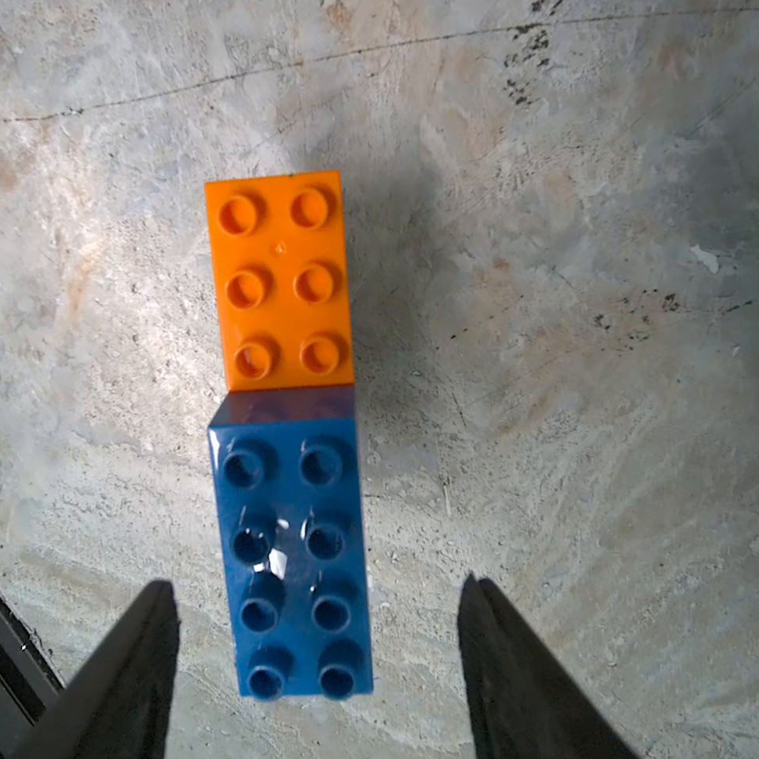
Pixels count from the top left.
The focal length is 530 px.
How far does the hand need to go straight ahead to be even with the orange brick near <280, 217>? [centimetres] A rough figure will do. Leave out the unit. Answer: 5
I want to know the distance between the gripper fingertips and the dark blue brick near <285, 452>. [centimetres] A rough figure will do. Leave out the unit. Answer: 3
In the wrist view, how should the gripper be shifted to sit in line with the orange brick near <280, 217>? [centimetres] A rough figure will do. Answer: left: 1 and up: 5
